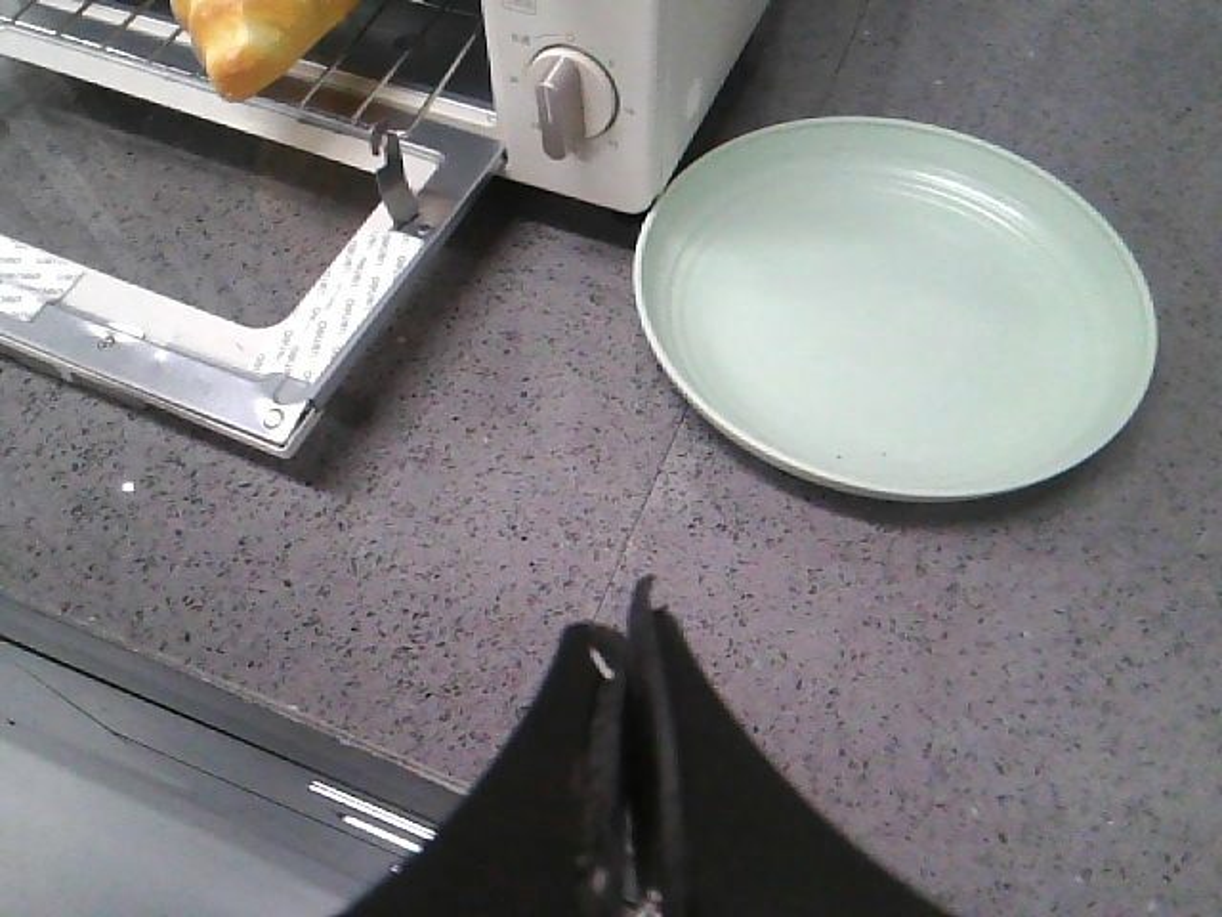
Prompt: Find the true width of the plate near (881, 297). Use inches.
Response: 7.6 inches

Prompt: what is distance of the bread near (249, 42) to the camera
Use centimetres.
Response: 33.4 centimetres

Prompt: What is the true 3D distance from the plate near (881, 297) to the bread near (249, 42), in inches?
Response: 10.2 inches

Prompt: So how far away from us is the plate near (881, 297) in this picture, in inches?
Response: 15.3 inches

